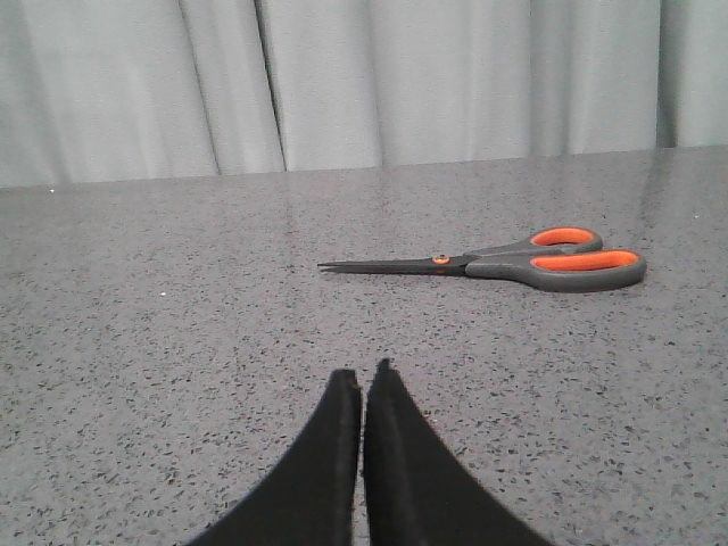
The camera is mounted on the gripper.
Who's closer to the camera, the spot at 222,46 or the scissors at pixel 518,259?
the scissors at pixel 518,259

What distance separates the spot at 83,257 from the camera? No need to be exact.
about 419 millimetres

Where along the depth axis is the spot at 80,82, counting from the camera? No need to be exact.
about 557 millimetres

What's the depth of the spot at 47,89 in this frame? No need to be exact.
about 561 millimetres

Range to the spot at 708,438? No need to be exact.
about 219 millimetres

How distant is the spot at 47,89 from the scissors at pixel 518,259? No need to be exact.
about 490 millimetres

